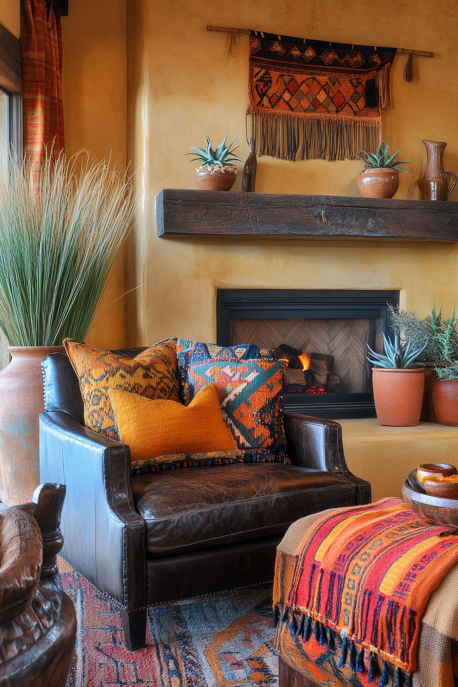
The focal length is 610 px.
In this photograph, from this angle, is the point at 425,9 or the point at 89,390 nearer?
the point at 89,390

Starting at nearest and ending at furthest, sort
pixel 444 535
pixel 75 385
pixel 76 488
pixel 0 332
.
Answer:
pixel 444 535 → pixel 76 488 → pixel 75 385 → pixel 0 332

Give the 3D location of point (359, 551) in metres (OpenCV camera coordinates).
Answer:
(0.27, 0.42, 1.24)

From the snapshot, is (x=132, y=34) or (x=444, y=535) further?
(x=132, y=34)

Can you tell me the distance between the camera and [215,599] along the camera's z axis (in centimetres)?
197

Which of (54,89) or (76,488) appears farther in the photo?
(54,89)

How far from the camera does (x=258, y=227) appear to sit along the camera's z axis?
3.12m

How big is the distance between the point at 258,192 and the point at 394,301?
1.02 metres

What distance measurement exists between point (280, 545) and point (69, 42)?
10.6 feet

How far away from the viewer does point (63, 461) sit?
1.93 m

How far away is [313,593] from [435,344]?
2.33 m

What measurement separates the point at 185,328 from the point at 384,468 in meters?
1.24

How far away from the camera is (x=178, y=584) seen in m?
1.63

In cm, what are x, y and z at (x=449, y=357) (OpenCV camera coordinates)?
(118, 8, 327)

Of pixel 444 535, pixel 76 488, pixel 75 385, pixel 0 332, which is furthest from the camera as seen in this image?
pixel 0 332

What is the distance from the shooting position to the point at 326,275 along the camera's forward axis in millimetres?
3420

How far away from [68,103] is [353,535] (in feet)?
10.3

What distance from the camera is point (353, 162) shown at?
3447mm

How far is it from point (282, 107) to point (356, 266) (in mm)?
969

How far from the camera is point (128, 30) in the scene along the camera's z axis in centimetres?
360

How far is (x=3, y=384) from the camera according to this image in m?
2.64

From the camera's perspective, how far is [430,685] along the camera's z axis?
1.05 meters

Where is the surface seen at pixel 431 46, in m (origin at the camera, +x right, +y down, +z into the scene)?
(1.17, -1.72, 3.52)
